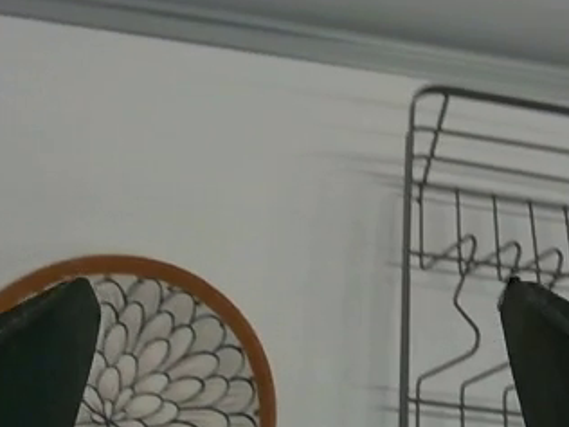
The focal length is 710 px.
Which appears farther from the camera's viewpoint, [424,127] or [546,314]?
[424,127]

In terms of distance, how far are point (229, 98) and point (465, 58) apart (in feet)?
0.76

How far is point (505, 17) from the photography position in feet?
2.15

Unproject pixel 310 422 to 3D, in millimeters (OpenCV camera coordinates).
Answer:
(17, 137, 462)

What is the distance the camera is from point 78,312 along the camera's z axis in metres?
0.14

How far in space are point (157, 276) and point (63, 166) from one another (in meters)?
0.13

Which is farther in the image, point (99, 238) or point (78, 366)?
point (99, 238)

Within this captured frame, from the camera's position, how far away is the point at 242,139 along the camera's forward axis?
573mm

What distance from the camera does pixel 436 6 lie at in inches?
25.70

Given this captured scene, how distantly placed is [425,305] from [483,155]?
0.16 m

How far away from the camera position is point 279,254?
1.717ft

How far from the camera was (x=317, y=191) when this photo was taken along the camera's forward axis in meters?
0.56

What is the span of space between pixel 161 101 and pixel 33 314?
47.5 cm

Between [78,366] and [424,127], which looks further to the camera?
[424,127]

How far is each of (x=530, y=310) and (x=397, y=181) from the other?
44.8cm

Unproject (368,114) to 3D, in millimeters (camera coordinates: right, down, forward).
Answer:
(72, -85, 603)

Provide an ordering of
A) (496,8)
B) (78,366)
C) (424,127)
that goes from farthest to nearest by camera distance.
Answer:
(496,8)
(424,127)
(78,366)

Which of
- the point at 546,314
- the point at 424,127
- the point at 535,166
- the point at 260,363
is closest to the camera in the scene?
the point at 546,314

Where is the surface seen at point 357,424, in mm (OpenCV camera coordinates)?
(49, 139, 465)

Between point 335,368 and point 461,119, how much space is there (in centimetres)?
25.8

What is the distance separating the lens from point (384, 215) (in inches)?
21.74

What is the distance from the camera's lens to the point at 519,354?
0.438ft

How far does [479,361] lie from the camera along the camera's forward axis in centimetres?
49.8
